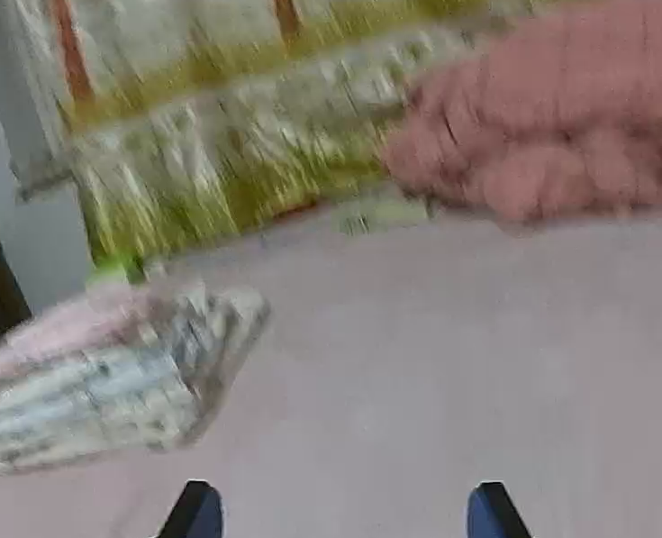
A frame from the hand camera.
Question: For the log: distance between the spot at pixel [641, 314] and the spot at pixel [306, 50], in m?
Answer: 0.890

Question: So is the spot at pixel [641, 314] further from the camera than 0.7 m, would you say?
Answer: No.

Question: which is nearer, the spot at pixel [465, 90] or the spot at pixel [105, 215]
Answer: spot at pixel [465, 90]

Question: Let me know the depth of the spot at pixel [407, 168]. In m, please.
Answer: 0.902

